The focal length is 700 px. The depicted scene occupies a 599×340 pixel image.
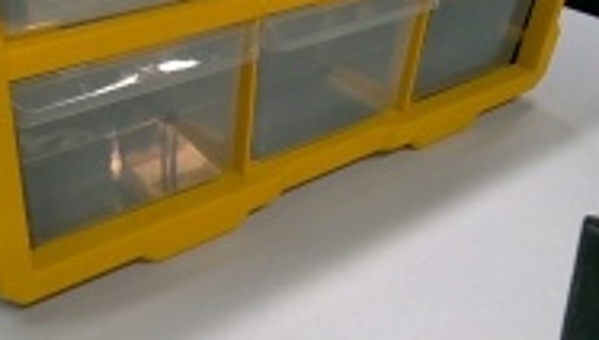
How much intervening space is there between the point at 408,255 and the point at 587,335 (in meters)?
0.262

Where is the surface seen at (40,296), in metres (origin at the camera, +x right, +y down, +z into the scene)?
(-0.110, 0.054, 0.280)

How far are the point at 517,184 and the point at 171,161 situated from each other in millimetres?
207

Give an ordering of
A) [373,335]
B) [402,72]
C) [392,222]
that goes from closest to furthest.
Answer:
[373,335] < [392,222] < [402,72]

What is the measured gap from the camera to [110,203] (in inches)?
12.03

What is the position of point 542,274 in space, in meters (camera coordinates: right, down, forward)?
(0.113, 0.050, 0.357)

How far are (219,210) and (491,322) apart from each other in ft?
0.429

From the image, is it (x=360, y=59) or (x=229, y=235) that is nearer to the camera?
(x=229, y=235)

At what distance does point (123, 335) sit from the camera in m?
0.283

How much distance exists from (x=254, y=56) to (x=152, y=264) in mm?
107

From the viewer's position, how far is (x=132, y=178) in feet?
1.012

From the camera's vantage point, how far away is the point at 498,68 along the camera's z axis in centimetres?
49.3

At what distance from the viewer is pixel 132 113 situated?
0.954 ft

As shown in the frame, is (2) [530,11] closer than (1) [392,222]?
No

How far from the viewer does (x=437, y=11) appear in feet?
1.356

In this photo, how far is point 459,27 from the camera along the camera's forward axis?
43.9cm

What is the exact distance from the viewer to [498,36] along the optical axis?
47.4cm

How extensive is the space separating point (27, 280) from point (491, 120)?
32.5cm

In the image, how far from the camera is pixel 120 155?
0.974 feet

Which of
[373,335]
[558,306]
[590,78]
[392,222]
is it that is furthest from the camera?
[590,78]

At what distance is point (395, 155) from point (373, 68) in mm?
63

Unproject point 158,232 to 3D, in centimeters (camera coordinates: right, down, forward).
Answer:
(-6.5, 2.9, 31.2)

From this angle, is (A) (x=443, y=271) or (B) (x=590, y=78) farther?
(B) (x=590, y=78)
